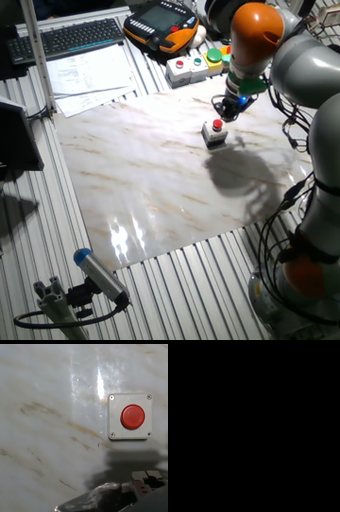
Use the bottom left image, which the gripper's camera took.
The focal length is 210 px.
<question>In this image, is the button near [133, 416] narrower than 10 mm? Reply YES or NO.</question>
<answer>NO</answer>
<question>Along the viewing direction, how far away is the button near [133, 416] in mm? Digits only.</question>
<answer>304</answer>
